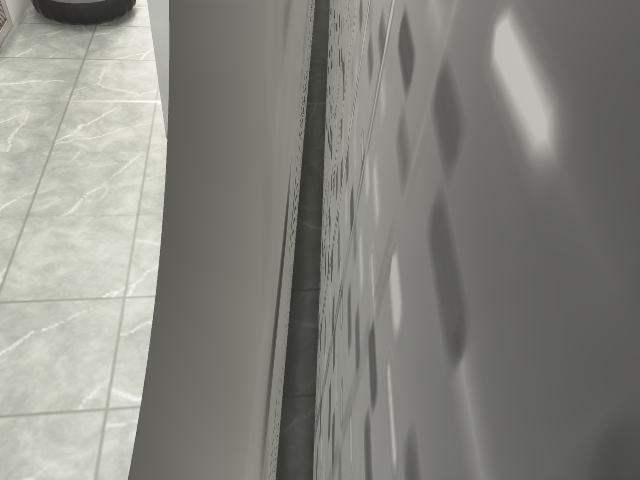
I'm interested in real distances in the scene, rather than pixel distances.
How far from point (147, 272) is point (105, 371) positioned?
397 mm

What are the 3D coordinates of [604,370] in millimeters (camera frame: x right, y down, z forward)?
(85, 39, 163)

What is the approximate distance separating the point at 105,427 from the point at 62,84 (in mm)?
1877

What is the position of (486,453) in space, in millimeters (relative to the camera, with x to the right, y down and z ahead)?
(77, 99, 250)

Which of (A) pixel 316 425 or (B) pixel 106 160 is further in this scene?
(B) pixel 106 160

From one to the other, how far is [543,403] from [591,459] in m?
0.034

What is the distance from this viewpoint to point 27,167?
223.5 centimetres

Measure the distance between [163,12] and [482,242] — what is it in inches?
81.72

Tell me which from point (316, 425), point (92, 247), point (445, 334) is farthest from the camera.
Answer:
point (92, 247)

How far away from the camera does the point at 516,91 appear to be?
0.249 meters

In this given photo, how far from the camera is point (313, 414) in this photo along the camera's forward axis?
158.8 cm

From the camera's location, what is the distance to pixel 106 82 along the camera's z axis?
2734 millimetres

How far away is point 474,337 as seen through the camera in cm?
27.9

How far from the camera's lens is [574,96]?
0.195 meters

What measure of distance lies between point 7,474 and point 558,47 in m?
1.640

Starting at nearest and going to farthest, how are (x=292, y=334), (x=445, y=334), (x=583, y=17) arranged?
(x=583, y=17) < (x=445, y=334) < (x=292, y=334)

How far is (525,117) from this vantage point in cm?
23.7

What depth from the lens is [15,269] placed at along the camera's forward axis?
1.864 metres

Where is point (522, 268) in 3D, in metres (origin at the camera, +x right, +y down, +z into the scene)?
(0.085, 0.012, 0.227)

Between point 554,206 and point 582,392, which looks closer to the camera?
point 582,392

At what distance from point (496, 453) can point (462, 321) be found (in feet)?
0.258

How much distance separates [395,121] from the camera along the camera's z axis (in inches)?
22.82

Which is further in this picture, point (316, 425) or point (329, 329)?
point (316, 425)
